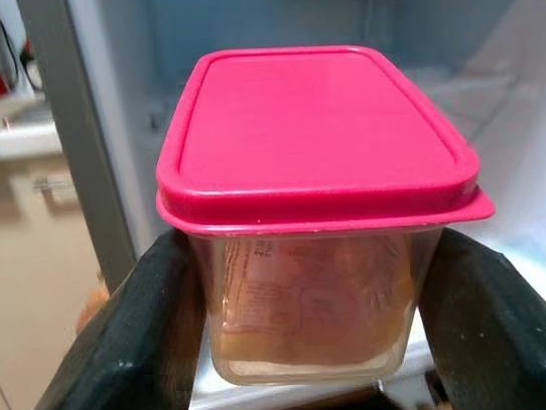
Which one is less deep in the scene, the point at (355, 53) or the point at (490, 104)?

The point at (355, 53).

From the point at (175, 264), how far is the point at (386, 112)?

2.4 inches.

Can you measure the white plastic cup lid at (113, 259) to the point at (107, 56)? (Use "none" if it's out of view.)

none

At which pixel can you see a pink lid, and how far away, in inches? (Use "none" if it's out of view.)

(317, 146), 3.3 inches

